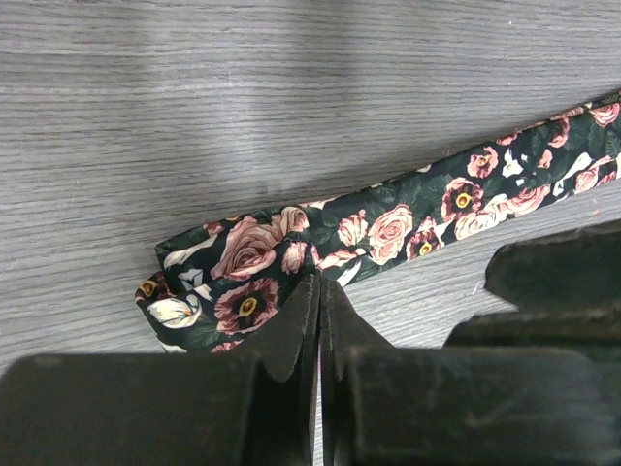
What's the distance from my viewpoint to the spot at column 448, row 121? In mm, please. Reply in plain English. Looking through the camera, the spot at column 448, row 121 is about 185 mm away.
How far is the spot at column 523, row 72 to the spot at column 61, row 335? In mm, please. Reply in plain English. As the crow flies, the spot at column 523, row 72 to the spot at column 61, row 335 is 223 mm.
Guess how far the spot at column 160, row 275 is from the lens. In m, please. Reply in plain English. The distance from the camera to the spot at column 160, row 275 is 0.144 m.
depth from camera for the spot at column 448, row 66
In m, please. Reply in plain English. The estimated depth of the spot at column 448, row 66 from the camera is 0.176 m.
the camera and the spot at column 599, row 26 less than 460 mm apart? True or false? true
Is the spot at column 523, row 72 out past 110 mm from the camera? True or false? true
